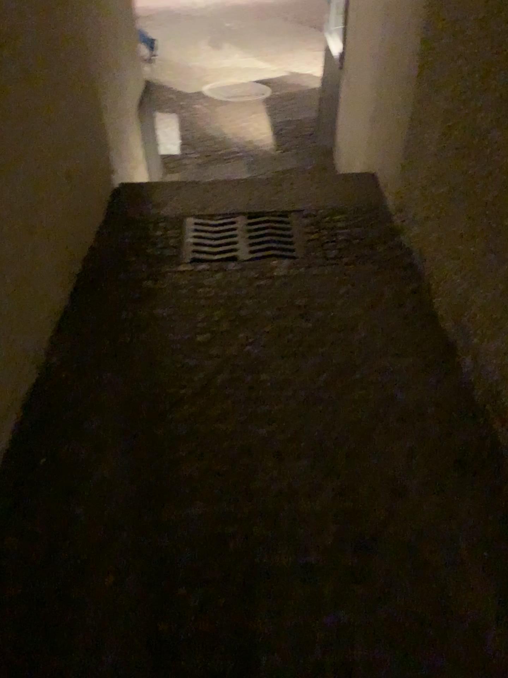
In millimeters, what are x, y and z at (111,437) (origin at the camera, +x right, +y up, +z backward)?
(-397, -295, -1568)

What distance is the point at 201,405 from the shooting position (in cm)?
166

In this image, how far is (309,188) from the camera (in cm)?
275

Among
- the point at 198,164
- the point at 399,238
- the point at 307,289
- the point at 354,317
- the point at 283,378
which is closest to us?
the point at 283,378

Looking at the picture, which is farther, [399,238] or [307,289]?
[399,238]

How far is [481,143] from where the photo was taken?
144 cm

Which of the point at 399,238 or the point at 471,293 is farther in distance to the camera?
the point at 399,238

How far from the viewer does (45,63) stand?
6.40 feet

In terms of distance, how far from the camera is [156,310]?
6.62 feet

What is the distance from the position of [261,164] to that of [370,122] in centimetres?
167

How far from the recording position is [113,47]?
9.96ft

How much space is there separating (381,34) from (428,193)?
3.50 ft

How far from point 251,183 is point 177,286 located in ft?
3.21

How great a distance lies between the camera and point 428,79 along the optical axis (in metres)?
1.78

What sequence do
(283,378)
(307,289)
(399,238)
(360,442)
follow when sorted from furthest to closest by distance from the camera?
(399,238) → (307,289) → (283,378) → (360,442)

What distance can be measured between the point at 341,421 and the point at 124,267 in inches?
44.5

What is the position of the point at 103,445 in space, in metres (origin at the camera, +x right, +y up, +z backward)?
(-0.41, -0.31, -1.55)

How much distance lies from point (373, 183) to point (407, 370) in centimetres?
124

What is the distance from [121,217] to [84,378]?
1080mm

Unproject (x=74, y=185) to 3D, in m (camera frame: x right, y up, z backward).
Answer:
(-0.70, 0.58, -2.20)

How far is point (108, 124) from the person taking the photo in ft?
9.23

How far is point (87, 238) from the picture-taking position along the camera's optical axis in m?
2.35

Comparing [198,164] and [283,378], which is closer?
[283,378]
